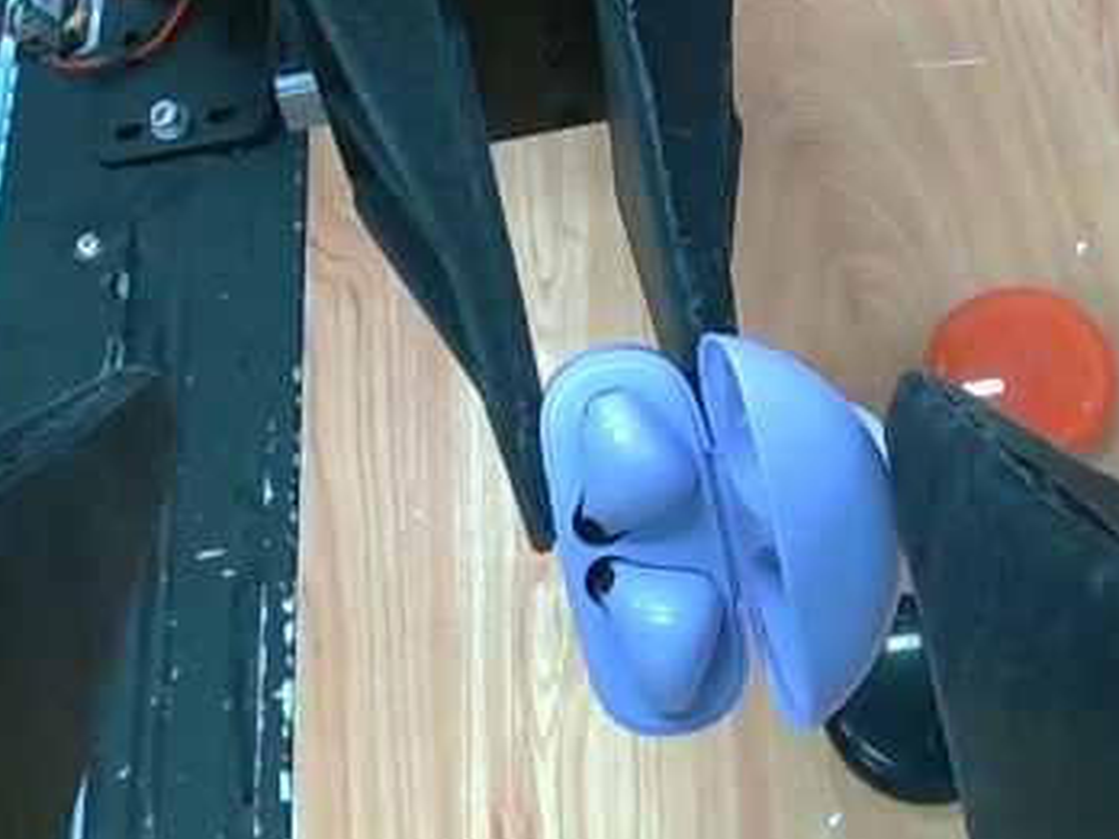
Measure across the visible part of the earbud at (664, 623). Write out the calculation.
Physical size ≈ 1.3 cm
Endpoints: (621, 646), (722, 595)
Size in pixels = √((722 - 621)² + (646 - 595)²) = 113 px
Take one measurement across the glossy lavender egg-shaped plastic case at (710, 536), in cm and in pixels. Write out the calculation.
Physical size ≈ 4.0 cm
Endpoints: (560, 560), (887, 509)
Size in pixels = √((887 - 560)² + (560 - 509)²) = 331 px
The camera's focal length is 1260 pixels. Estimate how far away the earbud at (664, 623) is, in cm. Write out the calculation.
Depth = focal length × physical size / size in pixels = 1260 × 1.3 / 113 = 14.5 cm
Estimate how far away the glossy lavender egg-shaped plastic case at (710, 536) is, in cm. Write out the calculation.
Depth = focal length × physical size / size in pixels = 1260 × 4.0 / 331 = 15.2 cm
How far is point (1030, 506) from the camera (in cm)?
10.3
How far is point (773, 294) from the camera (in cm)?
36.9
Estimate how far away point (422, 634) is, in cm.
35.2
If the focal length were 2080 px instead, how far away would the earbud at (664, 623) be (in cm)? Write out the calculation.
Depth = focal length × physical size / size in pixels = 2080 × 1.3 / 113 = 23.9 cm
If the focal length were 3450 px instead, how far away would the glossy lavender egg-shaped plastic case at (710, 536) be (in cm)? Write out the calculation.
Depth = focal length × physical size / size in pixels = 3450 × 4.0 / 331 = 41.7 cm
